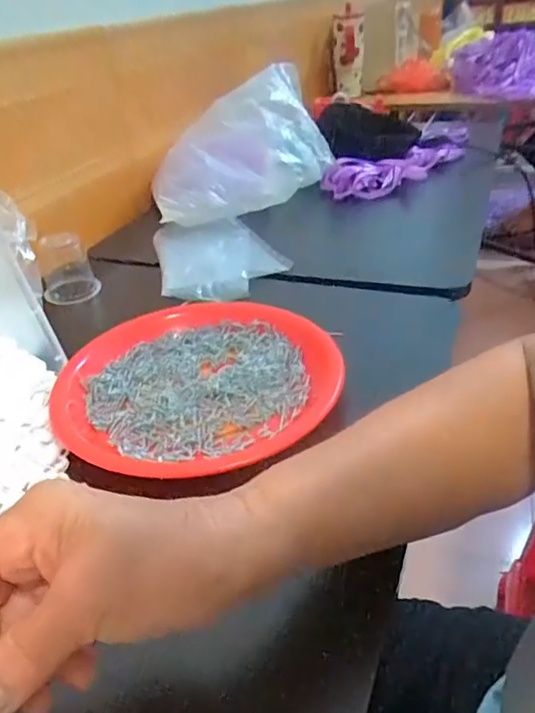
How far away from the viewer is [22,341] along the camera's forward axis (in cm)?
48.6

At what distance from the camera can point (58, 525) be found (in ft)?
0.69

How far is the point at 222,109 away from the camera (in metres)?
0.83

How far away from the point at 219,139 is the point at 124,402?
19.56 inches

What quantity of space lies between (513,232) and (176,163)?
1.79 m

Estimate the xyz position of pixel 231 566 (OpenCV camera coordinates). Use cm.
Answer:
(-1.4, 8.2, 22.2)

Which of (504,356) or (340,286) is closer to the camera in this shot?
(504,356)

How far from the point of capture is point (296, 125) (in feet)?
2.86

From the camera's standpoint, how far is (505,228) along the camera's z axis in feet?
7.06

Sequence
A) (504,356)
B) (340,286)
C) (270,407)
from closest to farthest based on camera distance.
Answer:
(504,356) → (270,407) → (340,286)

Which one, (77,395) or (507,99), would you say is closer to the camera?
(77,395)

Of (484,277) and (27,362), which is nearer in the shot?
(27,362)

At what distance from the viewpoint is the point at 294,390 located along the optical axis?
18.43 inches

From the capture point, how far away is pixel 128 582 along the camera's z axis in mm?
210

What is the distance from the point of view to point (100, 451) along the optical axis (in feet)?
1.33

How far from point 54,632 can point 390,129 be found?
996 mm

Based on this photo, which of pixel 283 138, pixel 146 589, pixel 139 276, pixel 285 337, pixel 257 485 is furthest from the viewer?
pixel 283 138

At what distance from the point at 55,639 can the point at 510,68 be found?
1821 mm

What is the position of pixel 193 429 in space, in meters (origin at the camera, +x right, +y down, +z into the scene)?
(-0.056, 0.055, 0.435)

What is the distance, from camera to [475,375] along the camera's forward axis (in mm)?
345

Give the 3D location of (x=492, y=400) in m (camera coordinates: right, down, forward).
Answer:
(0.127, 0.025, 0.323)

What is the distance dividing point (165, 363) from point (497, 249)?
1966 mm

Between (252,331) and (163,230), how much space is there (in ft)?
0.92
